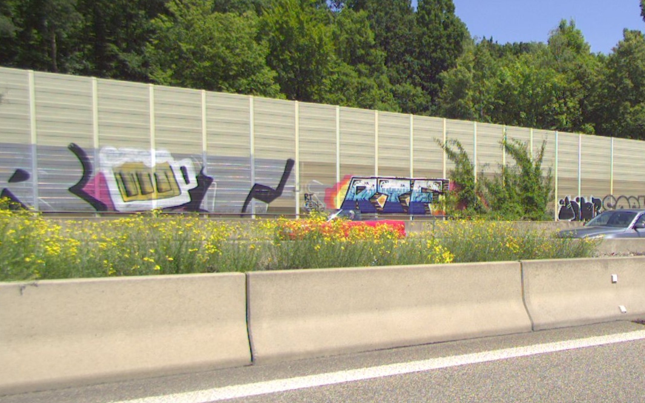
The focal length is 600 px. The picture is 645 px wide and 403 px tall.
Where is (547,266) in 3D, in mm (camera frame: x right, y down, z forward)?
(2921, 811, 7458)

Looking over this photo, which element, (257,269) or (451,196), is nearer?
(257,269)

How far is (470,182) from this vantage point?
30.9 meters

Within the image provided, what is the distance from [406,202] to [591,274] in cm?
2182

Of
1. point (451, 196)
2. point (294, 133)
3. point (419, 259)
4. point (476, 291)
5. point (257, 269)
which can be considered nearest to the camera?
point (257, 269)

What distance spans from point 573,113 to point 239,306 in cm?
4431

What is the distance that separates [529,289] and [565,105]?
4064 centimetres

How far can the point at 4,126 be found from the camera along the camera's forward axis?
75.3 feet

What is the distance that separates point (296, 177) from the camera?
27373 mm

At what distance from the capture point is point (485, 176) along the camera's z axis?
31605mm

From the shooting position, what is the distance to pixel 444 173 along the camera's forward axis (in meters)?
30.4

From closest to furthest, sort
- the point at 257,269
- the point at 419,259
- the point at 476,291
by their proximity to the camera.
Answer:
the point at 257,269, the point at 476,291, the point at 419,259

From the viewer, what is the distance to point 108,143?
2430 centimetres

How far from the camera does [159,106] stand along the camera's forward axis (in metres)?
24.9

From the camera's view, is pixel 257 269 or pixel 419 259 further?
pixel 419 259

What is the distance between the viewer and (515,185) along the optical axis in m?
32.4

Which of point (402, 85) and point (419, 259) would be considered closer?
point (419, 259)

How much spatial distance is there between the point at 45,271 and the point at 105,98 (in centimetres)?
1985

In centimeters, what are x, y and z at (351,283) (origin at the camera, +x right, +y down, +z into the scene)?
(32, 84, 633)

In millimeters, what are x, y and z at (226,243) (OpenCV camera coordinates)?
(-1092, 473, 7170)

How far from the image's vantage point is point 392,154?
29.2 m

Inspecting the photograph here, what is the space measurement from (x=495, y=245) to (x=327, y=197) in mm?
19567

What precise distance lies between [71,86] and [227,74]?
604 inches
